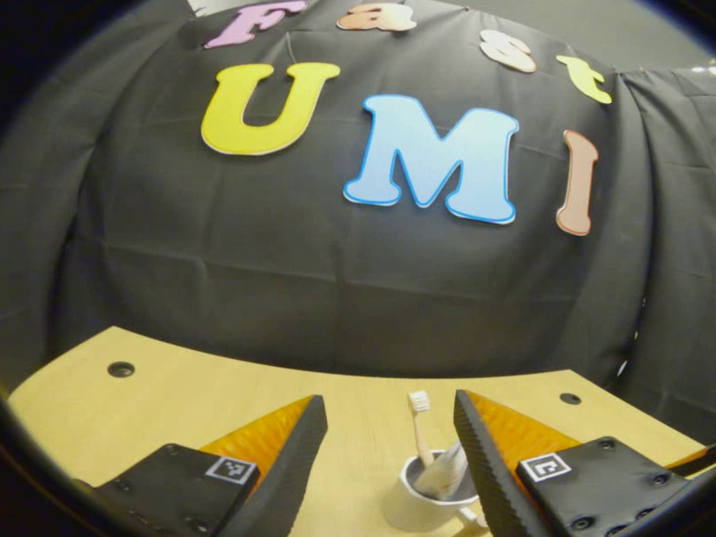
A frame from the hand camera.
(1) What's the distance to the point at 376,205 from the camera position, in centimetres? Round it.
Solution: 62
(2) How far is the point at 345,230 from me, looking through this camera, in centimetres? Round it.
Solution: 62
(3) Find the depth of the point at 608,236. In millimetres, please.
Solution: 627
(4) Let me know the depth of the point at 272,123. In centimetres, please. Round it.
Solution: 59
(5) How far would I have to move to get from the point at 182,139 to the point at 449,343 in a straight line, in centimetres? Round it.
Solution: 91
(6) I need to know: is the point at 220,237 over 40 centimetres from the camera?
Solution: Yes
